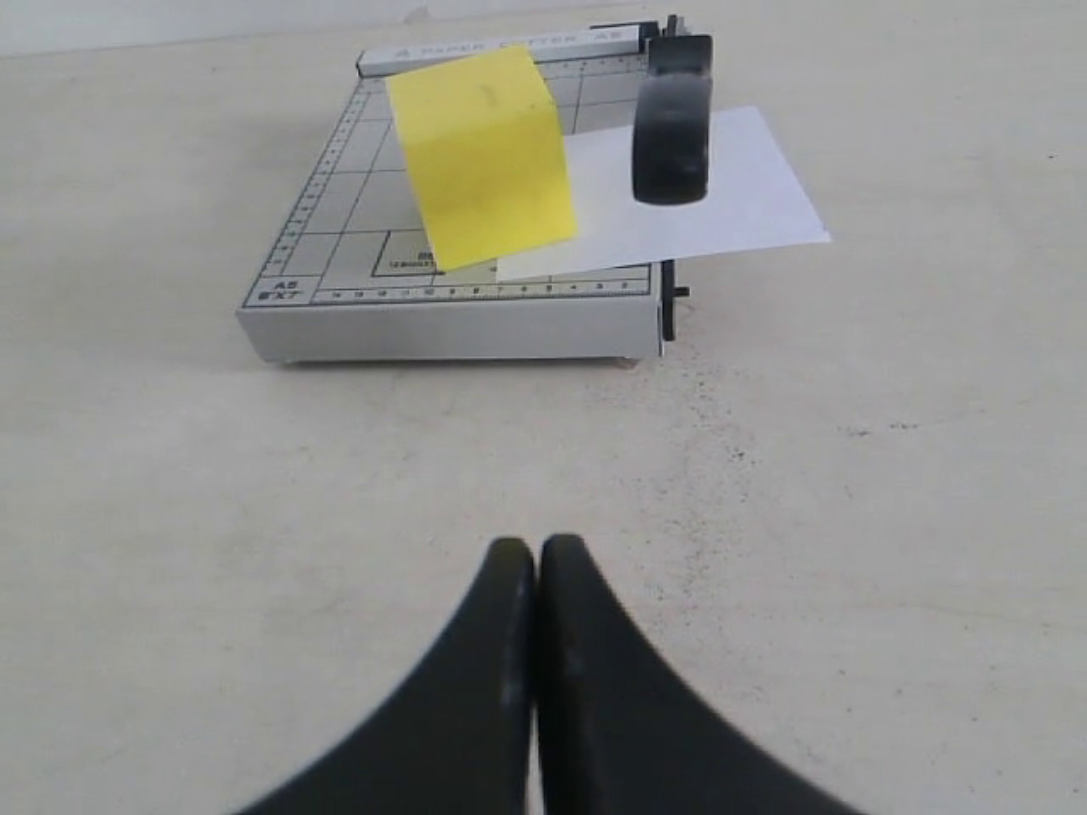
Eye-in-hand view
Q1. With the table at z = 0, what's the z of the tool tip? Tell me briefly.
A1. The tips are 14.4 centimetres up.

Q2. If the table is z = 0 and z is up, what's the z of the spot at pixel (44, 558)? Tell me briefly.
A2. Its height is 0.0 centimetres.

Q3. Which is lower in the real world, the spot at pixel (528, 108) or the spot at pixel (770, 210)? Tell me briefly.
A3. The spot at pixel (770, 210) is lower.

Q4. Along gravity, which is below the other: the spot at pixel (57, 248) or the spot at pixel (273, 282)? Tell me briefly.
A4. It's the spot at pixel (57, 248).

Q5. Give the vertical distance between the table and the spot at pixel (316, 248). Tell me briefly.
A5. Its height is 3.8 centimetres.

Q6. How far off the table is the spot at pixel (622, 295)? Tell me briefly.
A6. Its height is 3.9 centimetres.

